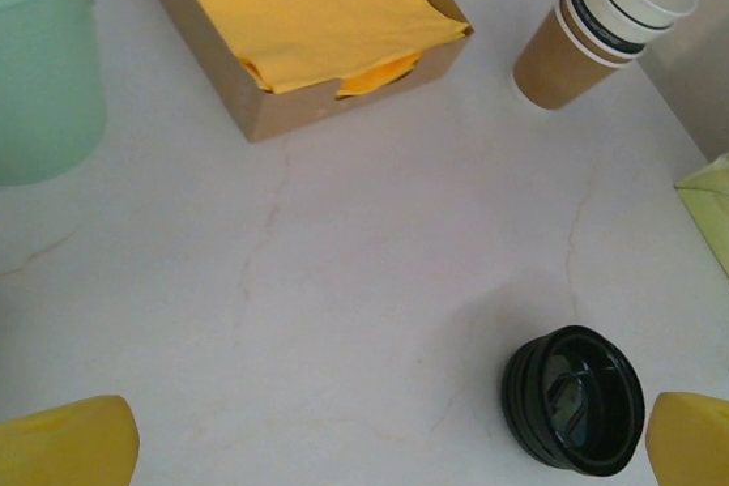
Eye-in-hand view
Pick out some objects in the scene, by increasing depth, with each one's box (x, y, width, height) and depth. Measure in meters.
black bowl: [500, 327, 145, 150]; 0.336 m
brown object: [513, 9, 104, 101]; 0.462 m

